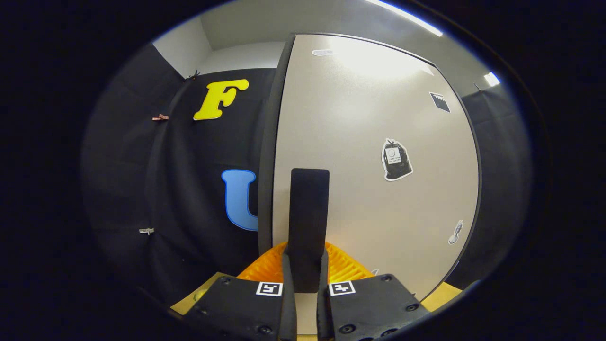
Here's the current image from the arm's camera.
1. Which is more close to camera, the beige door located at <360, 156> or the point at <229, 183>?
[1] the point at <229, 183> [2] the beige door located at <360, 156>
[2]
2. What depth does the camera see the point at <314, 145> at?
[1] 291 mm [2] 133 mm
[2]
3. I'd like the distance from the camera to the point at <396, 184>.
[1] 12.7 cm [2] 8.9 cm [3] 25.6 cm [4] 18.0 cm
[1]
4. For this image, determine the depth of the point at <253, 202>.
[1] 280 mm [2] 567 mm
[2]
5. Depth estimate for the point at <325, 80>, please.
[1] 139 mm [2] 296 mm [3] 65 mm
[1]
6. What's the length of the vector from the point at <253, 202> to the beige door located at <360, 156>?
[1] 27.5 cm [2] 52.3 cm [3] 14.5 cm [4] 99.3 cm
[2]
